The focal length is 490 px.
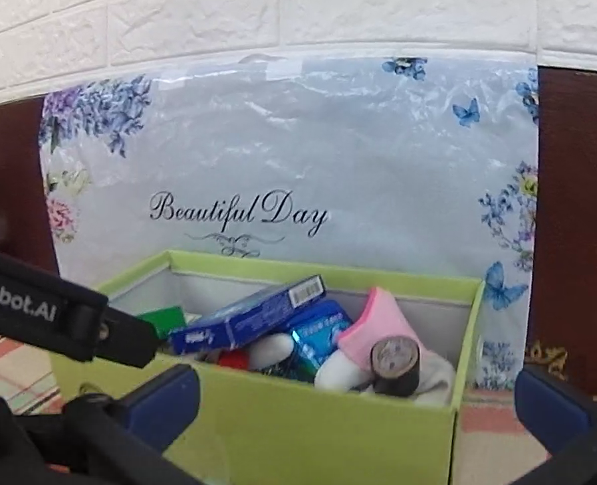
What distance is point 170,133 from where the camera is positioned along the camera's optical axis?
41.4 cm

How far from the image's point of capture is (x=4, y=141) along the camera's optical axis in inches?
20.87

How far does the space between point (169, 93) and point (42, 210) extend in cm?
23.2

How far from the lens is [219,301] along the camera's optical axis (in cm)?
43.0

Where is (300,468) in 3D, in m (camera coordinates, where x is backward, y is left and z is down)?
(-0.244, 0.001, 0.120)

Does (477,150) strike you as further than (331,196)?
No

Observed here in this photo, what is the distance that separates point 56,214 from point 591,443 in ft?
1.771

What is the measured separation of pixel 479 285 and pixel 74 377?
29.0cm

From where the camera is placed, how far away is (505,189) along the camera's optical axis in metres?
0.319

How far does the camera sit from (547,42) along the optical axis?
30.1cm

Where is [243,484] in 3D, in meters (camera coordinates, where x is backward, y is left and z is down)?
(-0.270, 0.036, 0.144)

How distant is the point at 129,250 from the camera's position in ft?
1.540

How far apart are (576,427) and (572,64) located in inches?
11.87

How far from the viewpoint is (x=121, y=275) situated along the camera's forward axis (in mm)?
390

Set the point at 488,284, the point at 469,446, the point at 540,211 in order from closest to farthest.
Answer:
the point at 469,446 → the point at 540,211 → the point at 488,284

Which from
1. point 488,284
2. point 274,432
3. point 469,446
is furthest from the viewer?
point 488,284

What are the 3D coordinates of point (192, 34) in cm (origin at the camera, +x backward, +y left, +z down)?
(-40.9, 9.8, -18.5)

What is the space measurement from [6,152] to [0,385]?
294mm

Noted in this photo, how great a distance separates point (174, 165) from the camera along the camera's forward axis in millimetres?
420

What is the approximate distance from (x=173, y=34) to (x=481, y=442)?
419 millimetres

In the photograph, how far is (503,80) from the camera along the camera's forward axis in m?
0.301

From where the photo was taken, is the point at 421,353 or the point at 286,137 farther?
the point at 286,137

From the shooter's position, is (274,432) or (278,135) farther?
(278,135)
